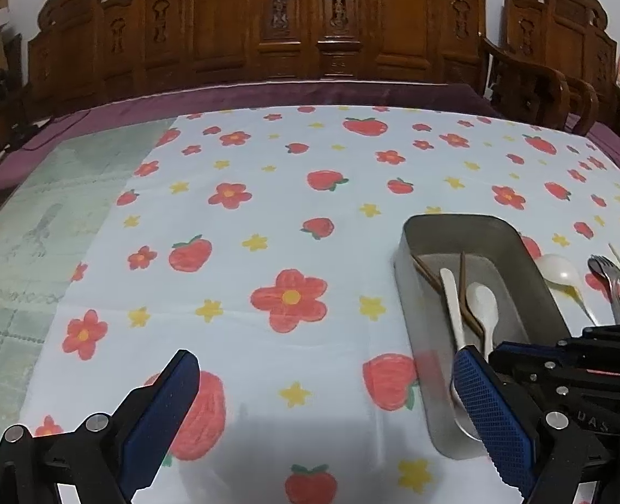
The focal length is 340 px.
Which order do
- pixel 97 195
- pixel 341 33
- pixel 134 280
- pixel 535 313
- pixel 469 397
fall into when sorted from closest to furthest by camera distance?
pixel 469 397, pixel 535 313, pixel 134 280, pixel 97 195, pixel 341 33

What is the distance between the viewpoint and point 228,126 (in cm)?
57.6

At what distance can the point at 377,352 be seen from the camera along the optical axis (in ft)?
0.85

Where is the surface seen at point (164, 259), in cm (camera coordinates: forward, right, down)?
(34.0, -15.7, 0.8)

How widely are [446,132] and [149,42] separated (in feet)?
4.00

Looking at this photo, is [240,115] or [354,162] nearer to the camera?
[354,162]

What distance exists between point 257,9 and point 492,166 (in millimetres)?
1068

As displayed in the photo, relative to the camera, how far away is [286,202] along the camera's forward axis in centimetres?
40.3

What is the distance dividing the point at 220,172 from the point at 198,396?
32.1 centimetres

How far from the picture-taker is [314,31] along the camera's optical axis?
1058 millimetres

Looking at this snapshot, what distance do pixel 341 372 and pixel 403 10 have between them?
51.01 inches

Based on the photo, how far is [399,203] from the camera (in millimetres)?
399

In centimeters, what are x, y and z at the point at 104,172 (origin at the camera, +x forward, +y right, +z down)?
(49.3, -35.8, -13.8)

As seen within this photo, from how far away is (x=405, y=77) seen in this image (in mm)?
1126

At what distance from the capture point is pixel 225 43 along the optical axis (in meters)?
1.08

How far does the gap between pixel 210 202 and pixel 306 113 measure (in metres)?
0.31

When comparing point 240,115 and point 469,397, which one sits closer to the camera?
point 469,397

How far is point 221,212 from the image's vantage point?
39.4 cm

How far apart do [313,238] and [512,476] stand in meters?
0.31

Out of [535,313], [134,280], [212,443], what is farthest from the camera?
[134,280]

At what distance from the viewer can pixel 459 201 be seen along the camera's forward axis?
15.86 inches

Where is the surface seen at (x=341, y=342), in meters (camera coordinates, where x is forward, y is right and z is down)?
(0.268, 0.025, 0.074)

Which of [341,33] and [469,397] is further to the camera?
[341,33]
